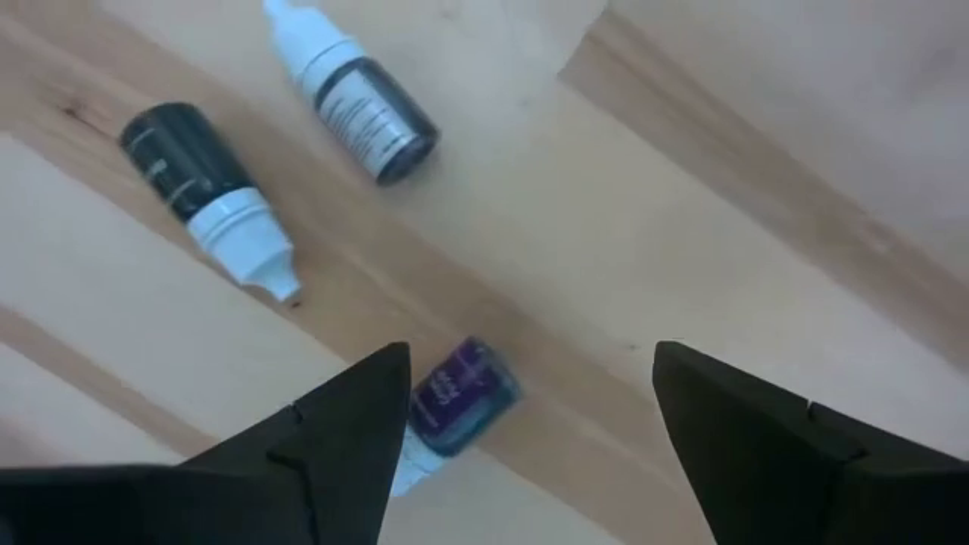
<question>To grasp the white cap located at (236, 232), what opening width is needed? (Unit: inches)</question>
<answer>That'd be about 0.6 in.</answer>
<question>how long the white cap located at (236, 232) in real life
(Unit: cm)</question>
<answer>That's around 2.6 cm.</answer>
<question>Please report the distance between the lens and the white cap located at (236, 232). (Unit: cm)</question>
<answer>10.7 cm.</answer>
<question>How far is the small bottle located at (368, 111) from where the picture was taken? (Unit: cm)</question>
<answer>Maybe 10.4 cm.</answer>
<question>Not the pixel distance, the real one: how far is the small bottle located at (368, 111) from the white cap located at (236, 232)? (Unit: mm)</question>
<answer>Just about 39 mm.</answer>
